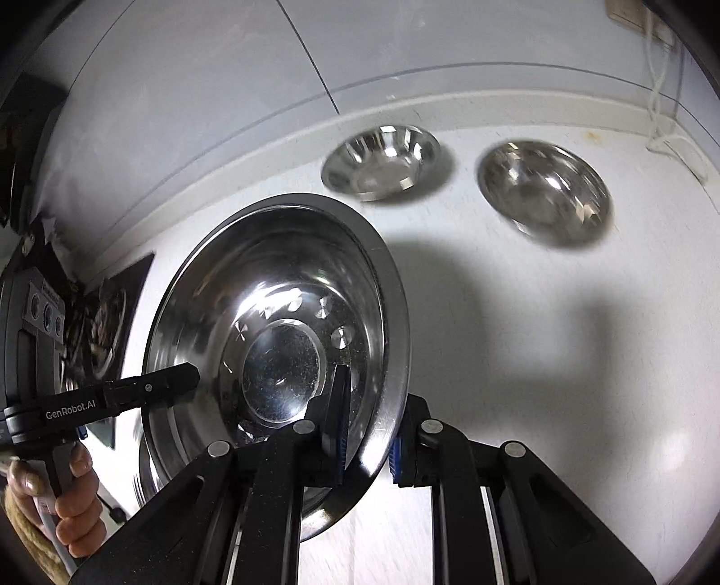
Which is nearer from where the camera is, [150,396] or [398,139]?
[150,396]

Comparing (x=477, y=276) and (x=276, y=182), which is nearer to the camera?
(x=477, y=276)

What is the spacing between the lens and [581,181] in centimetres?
19.0

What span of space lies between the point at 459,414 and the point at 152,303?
17.99 inches

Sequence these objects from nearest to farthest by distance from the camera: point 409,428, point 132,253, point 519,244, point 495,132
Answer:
point 409,428, point 519,244, point 495,132, point 132,253

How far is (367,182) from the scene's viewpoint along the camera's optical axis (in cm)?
29.4

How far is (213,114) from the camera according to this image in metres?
0.285

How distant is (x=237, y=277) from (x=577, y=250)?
0.914ft

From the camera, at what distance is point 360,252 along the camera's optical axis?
126 millimetres

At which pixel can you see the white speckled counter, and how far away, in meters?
(562, 359), 0.160 meters

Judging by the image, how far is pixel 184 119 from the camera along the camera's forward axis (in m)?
0.278

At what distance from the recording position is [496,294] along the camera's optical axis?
198 millimetres

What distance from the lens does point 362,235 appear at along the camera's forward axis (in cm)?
12.5

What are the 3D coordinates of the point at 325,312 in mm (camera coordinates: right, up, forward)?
(-21, -6, 164)

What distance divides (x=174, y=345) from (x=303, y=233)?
0.129 metres

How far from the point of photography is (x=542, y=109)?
24.1cm

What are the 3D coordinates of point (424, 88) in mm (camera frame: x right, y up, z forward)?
(80, 271, 264)

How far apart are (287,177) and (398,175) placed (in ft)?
0.538
